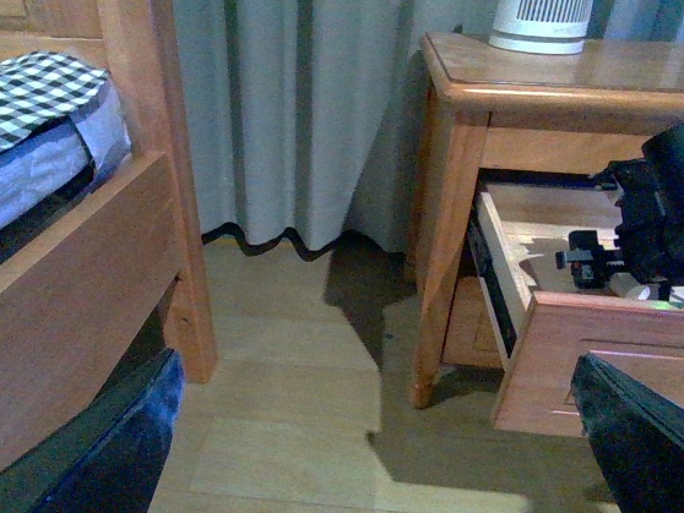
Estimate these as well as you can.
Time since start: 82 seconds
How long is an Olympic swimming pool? 50 metres
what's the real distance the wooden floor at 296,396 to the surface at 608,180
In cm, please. 56 centimetres
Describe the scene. A room with wooden furniture is seen from a gripper camera, with dark jaws at the lower corners. On the right, a black robotic arm reaches into an open drawer of a wooden desk. A bed frame with bedding is on the left, and a grey-blue curtain hangs at the back.
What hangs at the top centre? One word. Curtain
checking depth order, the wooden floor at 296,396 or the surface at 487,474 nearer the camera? The surface at 487,474
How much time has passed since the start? 82 seconds have passed since the start.
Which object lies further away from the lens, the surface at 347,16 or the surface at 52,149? The surface at 347,16
